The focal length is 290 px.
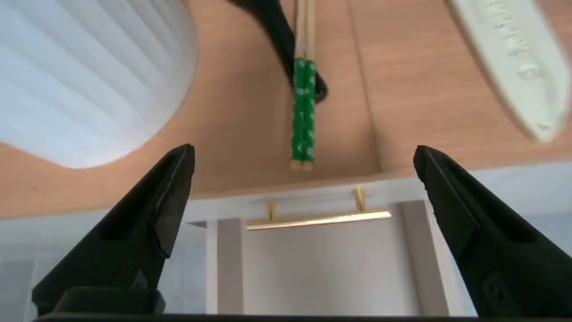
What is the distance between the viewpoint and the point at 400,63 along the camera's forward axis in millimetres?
208

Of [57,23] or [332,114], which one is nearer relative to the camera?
[57,23]

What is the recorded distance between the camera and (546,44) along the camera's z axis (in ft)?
0.622

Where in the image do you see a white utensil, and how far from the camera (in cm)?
[512,65], 19.0 cm

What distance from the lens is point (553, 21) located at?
206 millimetres

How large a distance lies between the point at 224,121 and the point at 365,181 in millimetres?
102

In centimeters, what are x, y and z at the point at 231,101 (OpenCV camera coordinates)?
(-3.9, -4.1, 20.9)

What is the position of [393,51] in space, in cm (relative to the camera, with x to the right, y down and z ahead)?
(7.7, -7.8, 21.2)

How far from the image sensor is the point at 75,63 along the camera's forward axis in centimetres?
13.2

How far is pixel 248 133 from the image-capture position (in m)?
0.199

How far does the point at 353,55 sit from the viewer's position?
214 mm

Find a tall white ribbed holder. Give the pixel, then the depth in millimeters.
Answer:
(85, 76), 138 millimeters

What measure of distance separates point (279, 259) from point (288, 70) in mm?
436

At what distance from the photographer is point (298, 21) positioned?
215 mm

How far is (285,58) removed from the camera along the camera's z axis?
20.3 centimetres

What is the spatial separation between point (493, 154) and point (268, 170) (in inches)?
5.47

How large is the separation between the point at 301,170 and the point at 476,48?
14.8 cm

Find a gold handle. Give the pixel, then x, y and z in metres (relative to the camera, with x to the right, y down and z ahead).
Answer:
[318,217], at (0.034, 0.060, 0.303)

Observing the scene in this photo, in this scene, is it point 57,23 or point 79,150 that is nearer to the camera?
point 57,23

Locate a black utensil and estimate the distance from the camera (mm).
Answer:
(279, 32), 203 mm
